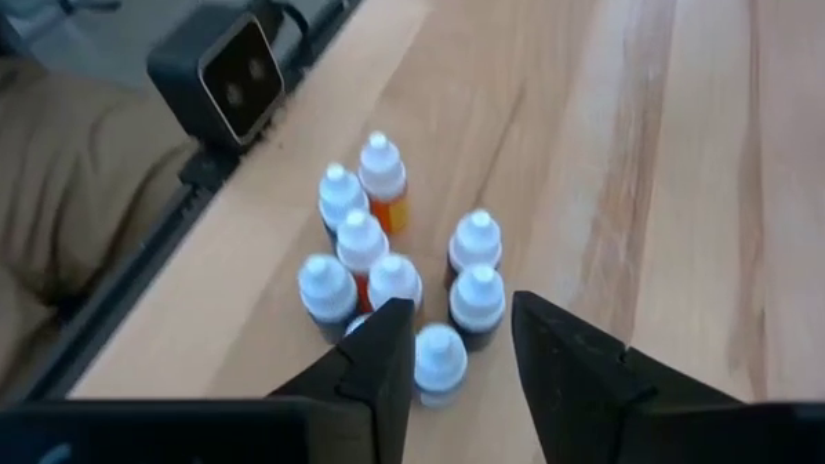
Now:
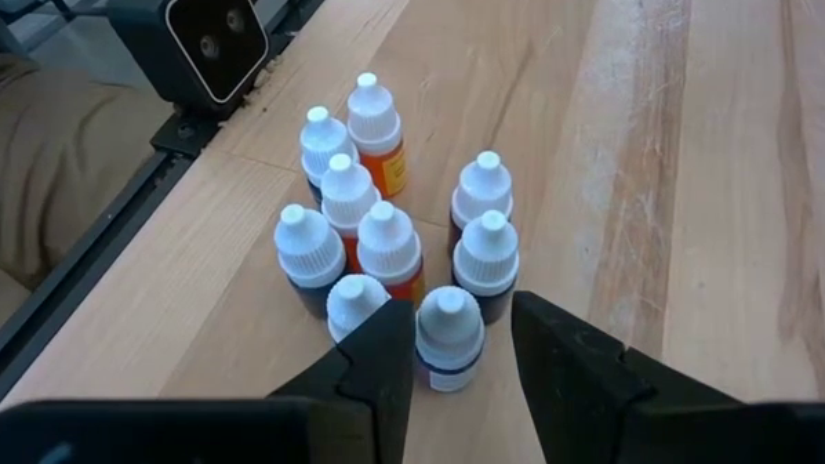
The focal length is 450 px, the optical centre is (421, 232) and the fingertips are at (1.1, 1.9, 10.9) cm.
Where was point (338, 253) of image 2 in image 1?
[352, 292]
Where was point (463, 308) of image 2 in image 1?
[449, 347]
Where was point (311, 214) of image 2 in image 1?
[331, 264]
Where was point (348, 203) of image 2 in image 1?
[361, 252]
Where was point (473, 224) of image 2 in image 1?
[467, 274]
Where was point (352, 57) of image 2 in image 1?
[360, 95]
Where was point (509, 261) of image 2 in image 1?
[496, 306]
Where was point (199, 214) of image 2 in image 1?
[224, 245]
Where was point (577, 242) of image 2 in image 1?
[557, 275]
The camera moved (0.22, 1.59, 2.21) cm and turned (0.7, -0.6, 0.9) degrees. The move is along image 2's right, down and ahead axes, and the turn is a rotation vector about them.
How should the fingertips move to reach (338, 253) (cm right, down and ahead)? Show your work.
Same point in image 1: (352, 292)
Lens distortion: small
Without the rotation = (352, 292) rotated by (-0.7, 0.6, -0.9) degrees = (358, 299)
Parallax in y = 299 - 253 = 46 px
Pixels from centre = 299 - 232 = 67 px
Depth = (focal length · move down - pixels from centre · move ahead) / parallax = (450 · 1.59 - 67 · 2.21) / 46 = (715.5 - 148.07) / 46 = 567.43 / 46 = 12.3 cm
Right of the camera = (x - centre x) · depth / focal length = (338 - 421) · 12.3 / 450 = -2.3 cm
Down from the camera = (y - centre y) · depth / focal length = (253 - 232) · 12.3 / 450 = 0.6 cm
Offset = (right, down, depth) - fingertips = (-2.3, 0.6, 12.3) - (1.1, 1.9, 10.9) = (-3.4, -1.3, 1.4) cm
Between the fingers? no
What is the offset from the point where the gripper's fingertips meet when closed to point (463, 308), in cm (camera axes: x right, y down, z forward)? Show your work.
Same point in image 1: (449, 347)
Lens distortion: small
Without the rotation = (449, 347) rotated by (-0.7, 0.6, -0.9) degrees = (456, 352)
Parallax in y = 352 - 308 = 44 px
Pixels from centre = 352 - 232 = 120 px
Depth = (focal length · move down - pixels from centre · move ahead) / parallax = (450 · 1.59 - 120 · 2.21) / 44 = (715.5 - 265.2) / 44 = 450.3 / 44 = 10.2 cm
Right of the camera = (x - centre x) · depth / focal length = (463 - 421) · 10.2 / 450 = 1.0 cm
Down from the camera = (y - centre y) · depth / focal length = (308 - 232) · 10.2 / 450 = 1.7 cm
Offset = (right, down, depth) - fingertips = (1.0, 1.7, 10.2) - (1.1, 1.9, 10.9) = (-0.1, -0.2, -0.7) cm
Between the fingers? yes
